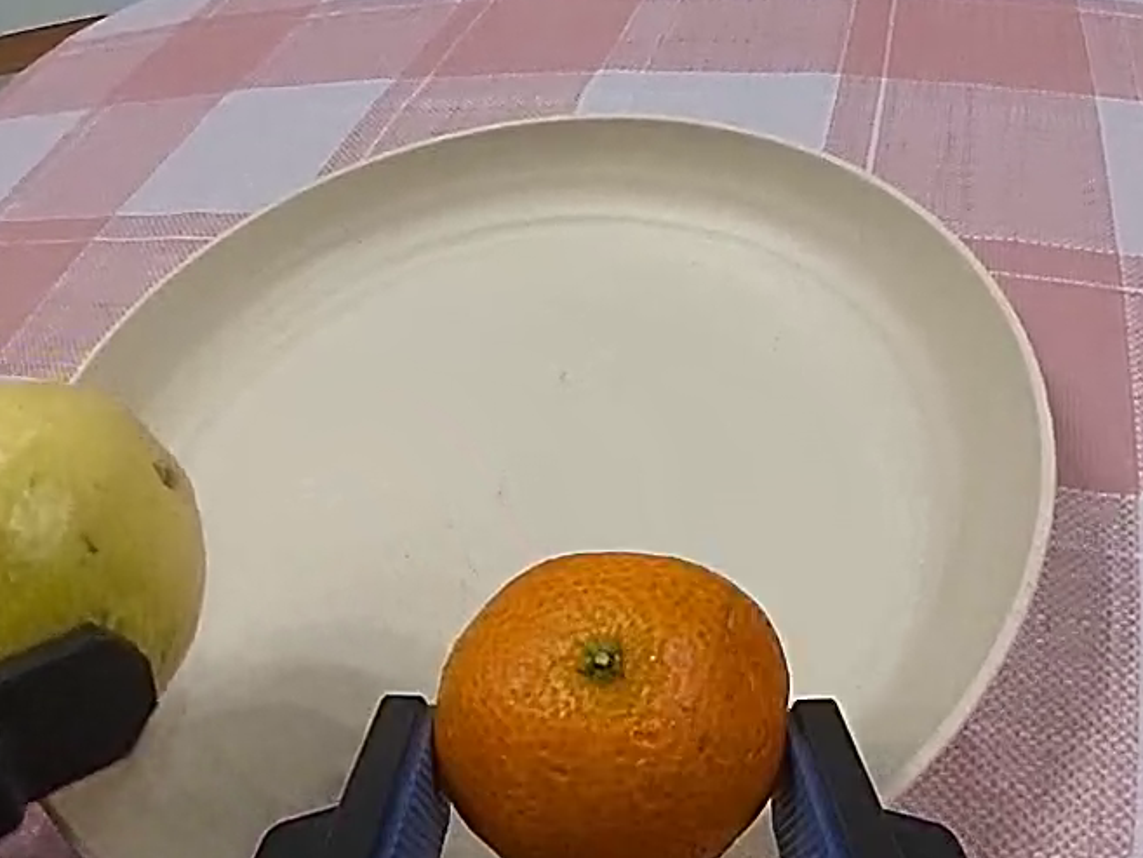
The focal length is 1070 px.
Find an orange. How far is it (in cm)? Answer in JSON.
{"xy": [611, 721], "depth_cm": 10.4}
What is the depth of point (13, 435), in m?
0.127
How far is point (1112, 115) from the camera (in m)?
0.260
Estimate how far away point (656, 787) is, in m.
0.103
